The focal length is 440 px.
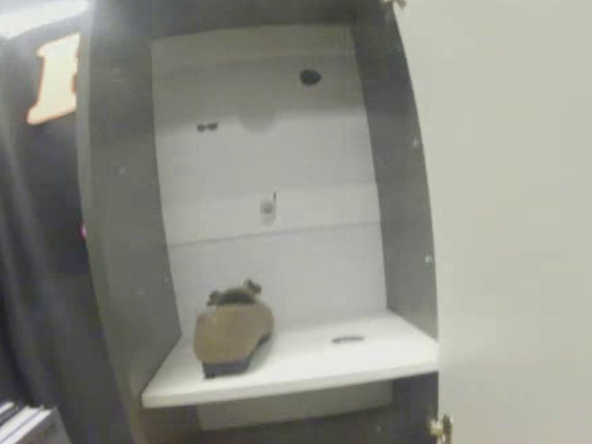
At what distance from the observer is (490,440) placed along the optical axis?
31.7 centimetres

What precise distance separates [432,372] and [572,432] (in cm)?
24.5

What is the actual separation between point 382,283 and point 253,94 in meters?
0.405

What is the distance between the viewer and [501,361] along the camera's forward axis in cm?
31.6

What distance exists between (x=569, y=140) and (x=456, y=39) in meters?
0.175

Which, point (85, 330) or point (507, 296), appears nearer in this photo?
point (507, 296)

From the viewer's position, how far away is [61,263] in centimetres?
81.4

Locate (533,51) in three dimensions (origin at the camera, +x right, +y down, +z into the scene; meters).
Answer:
(0.156, -0.151, 0.256)

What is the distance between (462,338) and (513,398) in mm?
95

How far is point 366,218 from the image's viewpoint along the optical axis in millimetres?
693

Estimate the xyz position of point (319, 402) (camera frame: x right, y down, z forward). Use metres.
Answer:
(0.038, 0.337, 0.663)

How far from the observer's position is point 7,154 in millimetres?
839

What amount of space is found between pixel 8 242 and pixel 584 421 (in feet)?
3.297

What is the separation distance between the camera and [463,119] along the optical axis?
1.191 ft

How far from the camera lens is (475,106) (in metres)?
0.343

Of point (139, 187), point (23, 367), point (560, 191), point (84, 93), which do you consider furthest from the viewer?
point (23, 367)

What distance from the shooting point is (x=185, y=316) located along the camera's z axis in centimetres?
67.1

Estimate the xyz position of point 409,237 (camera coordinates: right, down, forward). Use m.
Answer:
(0.147, 0.019, 0.564)

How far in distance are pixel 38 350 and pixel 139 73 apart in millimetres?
664

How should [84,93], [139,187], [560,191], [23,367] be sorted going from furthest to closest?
[23,367]
[139,187]
[84,93]
[560,191]

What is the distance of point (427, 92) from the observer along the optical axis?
1.388 ft

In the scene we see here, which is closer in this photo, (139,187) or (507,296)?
(507,296)

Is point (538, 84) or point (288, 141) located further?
point (288, 141)
